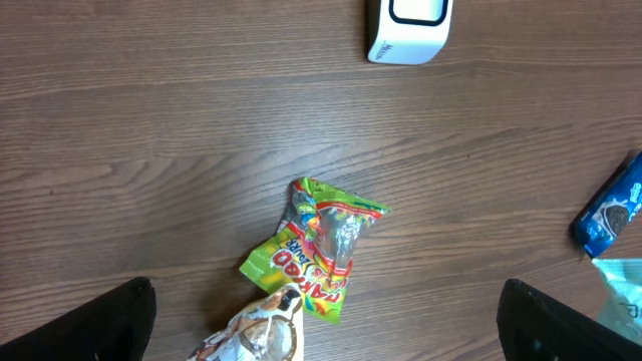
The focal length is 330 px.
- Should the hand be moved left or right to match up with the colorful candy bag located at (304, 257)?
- left
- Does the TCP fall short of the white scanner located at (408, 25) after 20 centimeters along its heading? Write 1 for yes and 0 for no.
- 1
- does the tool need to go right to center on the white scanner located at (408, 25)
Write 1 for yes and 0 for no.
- 1
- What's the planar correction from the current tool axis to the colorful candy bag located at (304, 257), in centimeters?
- 2.1 centimeters to the left, 16.6 centimeters down
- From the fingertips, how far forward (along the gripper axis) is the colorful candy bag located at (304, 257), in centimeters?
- 22.2 centimeters
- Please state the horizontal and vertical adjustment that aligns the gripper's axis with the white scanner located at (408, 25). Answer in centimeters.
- 9.9 centimeters to the right, 6.9 centimeters up
